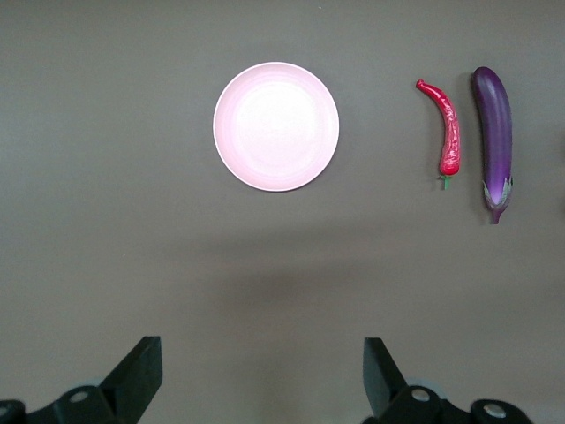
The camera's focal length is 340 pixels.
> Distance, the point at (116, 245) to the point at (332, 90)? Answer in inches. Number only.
17.5
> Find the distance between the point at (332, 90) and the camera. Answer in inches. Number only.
21.4
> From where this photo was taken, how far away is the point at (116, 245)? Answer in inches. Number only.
23.2
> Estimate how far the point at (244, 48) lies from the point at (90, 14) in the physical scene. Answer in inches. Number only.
9.7
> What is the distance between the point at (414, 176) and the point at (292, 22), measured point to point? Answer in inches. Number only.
12.3
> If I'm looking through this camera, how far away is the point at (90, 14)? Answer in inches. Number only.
20.8
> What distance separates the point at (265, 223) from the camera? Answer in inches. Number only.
22.8
